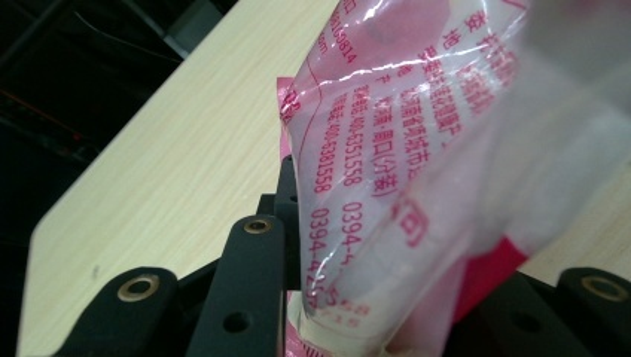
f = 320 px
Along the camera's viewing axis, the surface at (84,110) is 1.592 metres out.
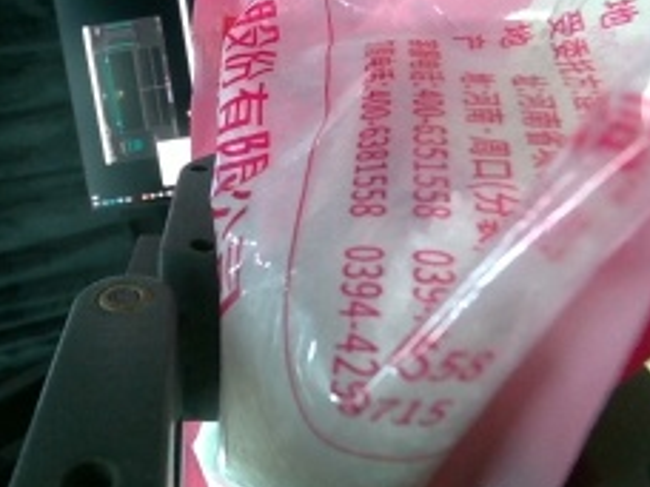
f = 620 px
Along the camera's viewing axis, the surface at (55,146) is 2.924 metres out.
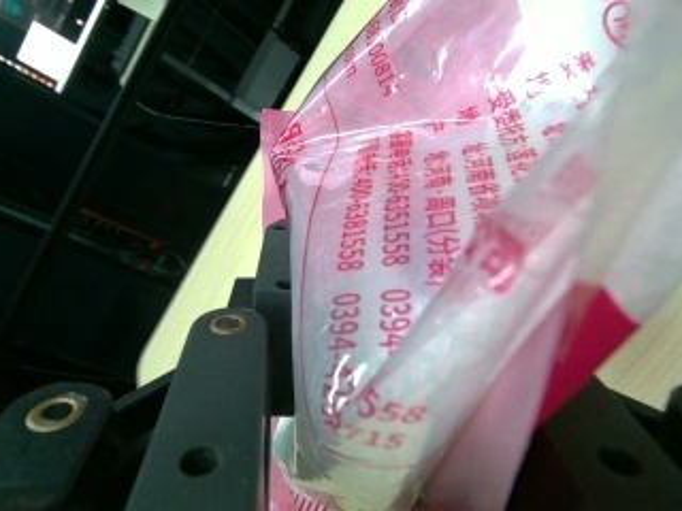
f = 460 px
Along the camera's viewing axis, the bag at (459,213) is 0.077 metres out.
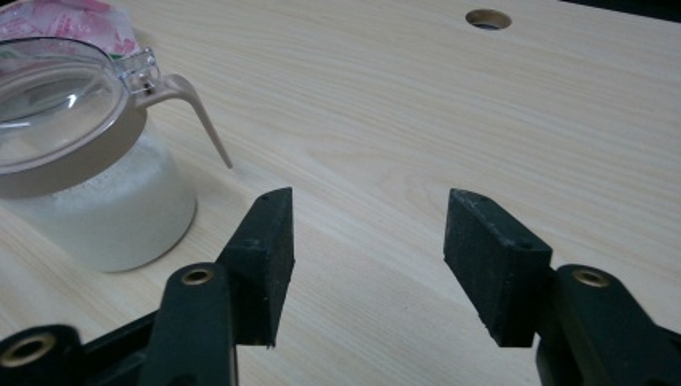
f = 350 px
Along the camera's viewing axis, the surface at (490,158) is 0.258 metres out.
